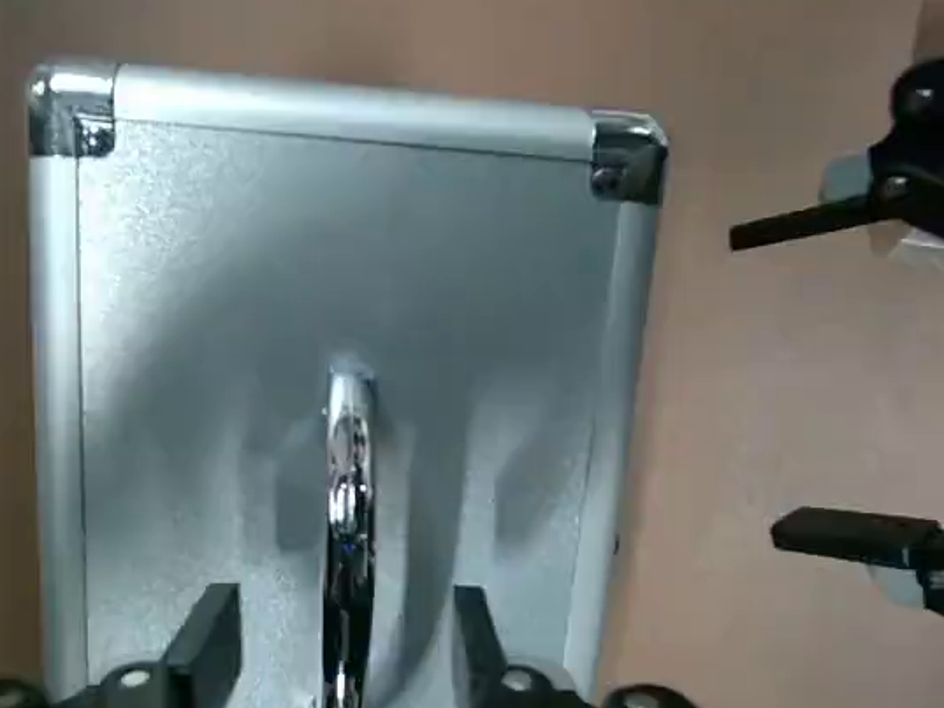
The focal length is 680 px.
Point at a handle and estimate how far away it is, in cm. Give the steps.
Pixel: (348, 545)
Endpoints: (323, 588), (372, 591)
Span in pixels = √((372 - 323)² + (591 - 588)²) = 49 px
Real span ≈ 1.0 cm
Distance = focal length × real span / span in pixels = 680 × 1.0 / 49 = 13.9 cm
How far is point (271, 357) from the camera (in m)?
0.159
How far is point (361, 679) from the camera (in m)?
0.145
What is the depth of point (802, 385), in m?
0.350
